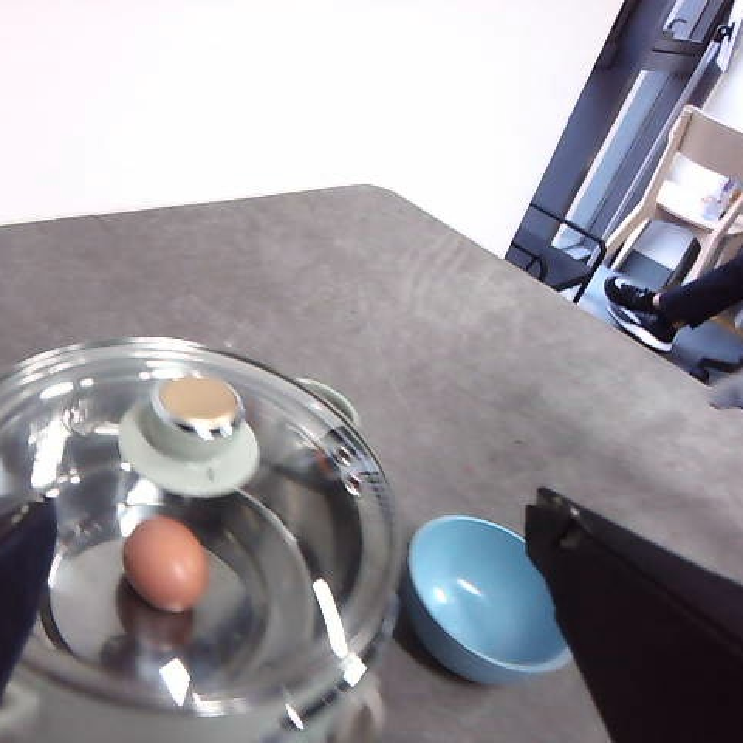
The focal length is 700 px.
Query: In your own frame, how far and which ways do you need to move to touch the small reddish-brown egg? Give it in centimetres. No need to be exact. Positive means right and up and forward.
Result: [-7, -16, 21]
